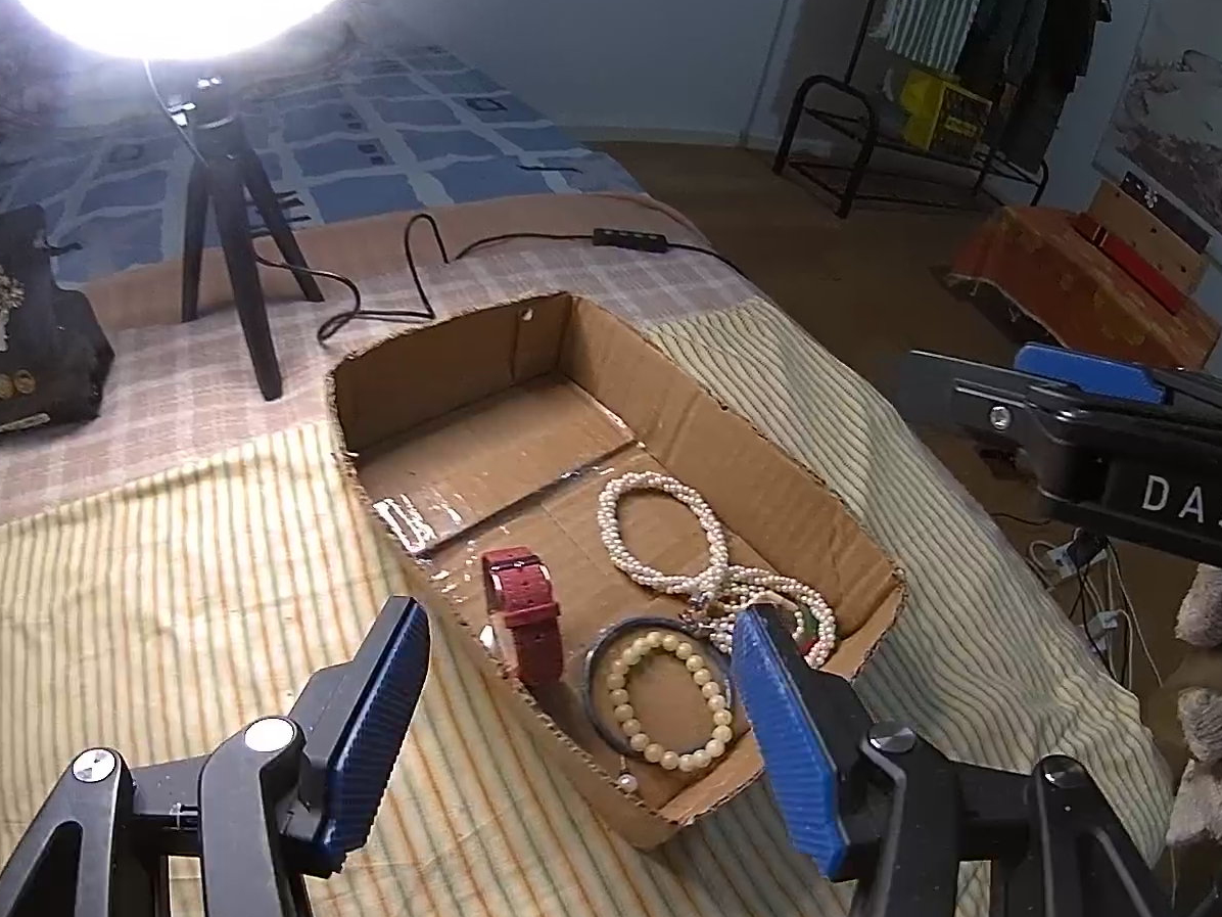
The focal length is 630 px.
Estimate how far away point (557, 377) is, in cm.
40.1
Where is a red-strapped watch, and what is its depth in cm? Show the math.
Location: (519, 593)
Edges: (506, 549), (545, 684)
Apparent span = √((545 − 506)² + (684 − 549)²) = 141 px
Real span ≈ 5.5 cm
Depth = focal length × real span ÷ apparent span = 630 × 5.5 ÷ 141 = 24.6 cm
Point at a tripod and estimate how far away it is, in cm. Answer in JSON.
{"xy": [229, 169], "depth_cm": 30.7}
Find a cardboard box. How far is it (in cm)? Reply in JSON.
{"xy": [484, 427], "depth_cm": 36.3}
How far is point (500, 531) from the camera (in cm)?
31.5
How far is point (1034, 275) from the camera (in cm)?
123.6
